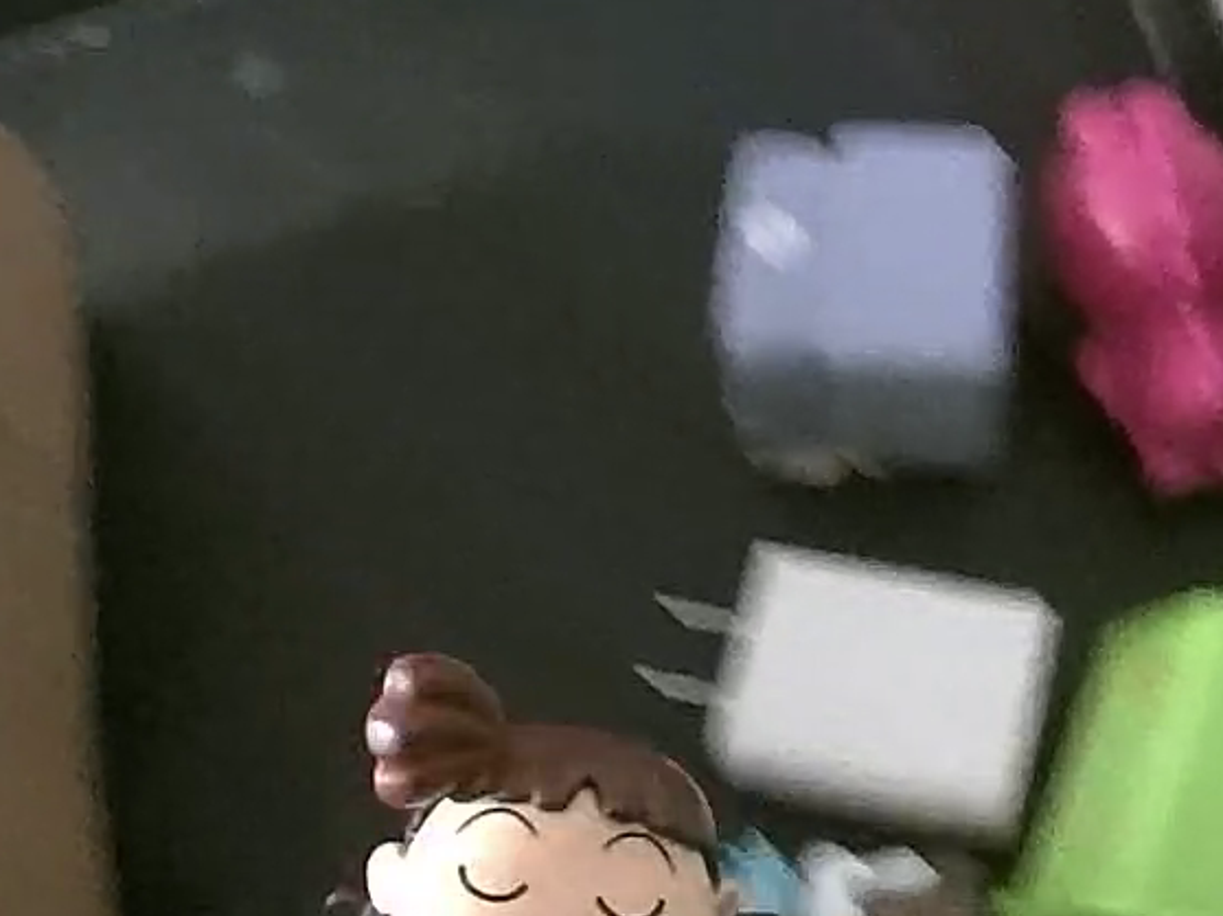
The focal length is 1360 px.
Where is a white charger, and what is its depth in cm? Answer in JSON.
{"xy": [886, 706], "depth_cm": 18.9}
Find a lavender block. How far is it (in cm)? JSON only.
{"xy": [866, 305], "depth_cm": 19.2}
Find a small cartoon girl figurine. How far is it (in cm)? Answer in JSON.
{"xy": [542, 903], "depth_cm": 11.9}
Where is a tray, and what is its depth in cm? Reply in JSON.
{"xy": [402, 158], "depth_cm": 24.7}
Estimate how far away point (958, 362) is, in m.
0.19
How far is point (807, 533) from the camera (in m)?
0.22
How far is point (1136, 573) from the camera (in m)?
0.20
